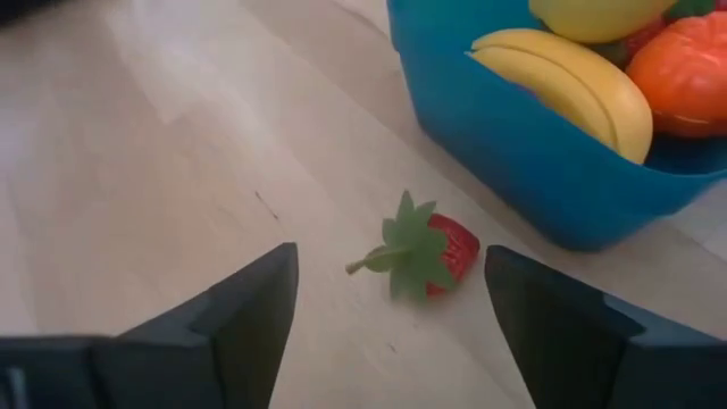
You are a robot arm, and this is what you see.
Operator: Someone faces the lens and wants the orange near 680,74. Starting from the strawberry near 427,256, which way should they reach, their right or left?
Options: right | left
Robot: left
Operator: Imagine wiping the image blank with a sideways stroke beginning at the right border. Does the banana vanish ahead of the centre point?
Options: yes | no
Robot: yes
Operator: A hand sweeping in sideways from the right side of the frame would come level with which one first, the strawberry near 427,256 or the orange near 680,74?
Options: the strawberry | the orange
Robot: the orange
Operator: If I push the banana from its left side, will it move away from the centre or toward the centre of the photo?
Options: toward the centre | away from the centre
Robot: away from the centre
